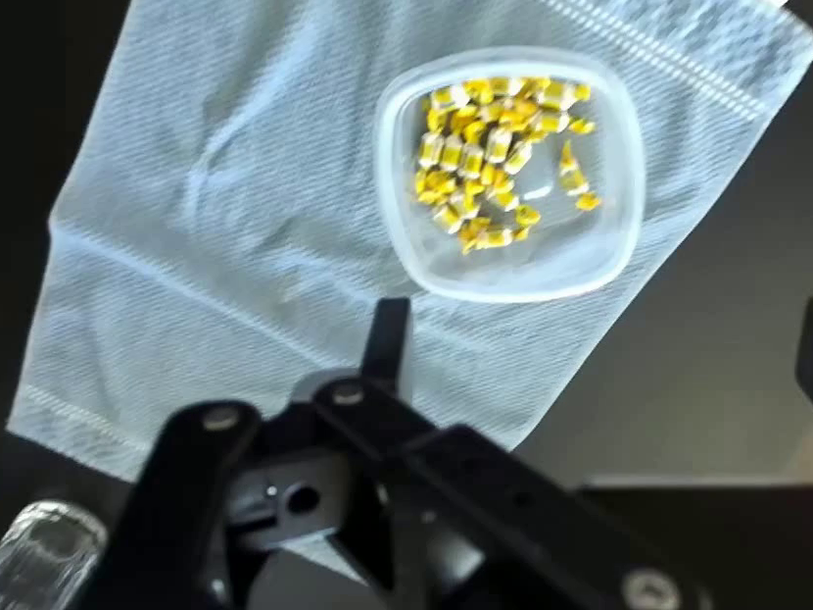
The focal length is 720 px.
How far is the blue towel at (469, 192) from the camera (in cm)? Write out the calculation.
True span ≈ 50.1 cm
Endpoints: (60, 192), (721, 192)
Span in the image = 721 − 60 = 661 px
Depth = focal length × true span ÷ span in the image = 720 × 50.1 ÷ 661 = 54.6 cm
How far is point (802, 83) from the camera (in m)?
0.48
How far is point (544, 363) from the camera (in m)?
0.60
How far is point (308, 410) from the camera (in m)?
0.11
